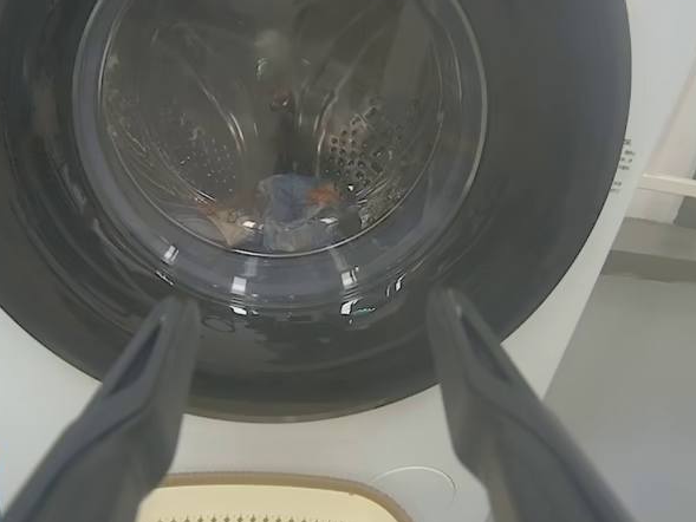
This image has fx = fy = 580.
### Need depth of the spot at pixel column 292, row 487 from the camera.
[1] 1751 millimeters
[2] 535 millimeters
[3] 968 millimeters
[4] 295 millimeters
2

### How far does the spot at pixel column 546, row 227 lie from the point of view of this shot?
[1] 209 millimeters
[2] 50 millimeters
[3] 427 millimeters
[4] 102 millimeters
3

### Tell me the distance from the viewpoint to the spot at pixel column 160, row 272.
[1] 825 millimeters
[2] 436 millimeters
2

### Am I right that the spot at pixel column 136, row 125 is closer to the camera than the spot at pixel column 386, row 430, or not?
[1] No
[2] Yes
2

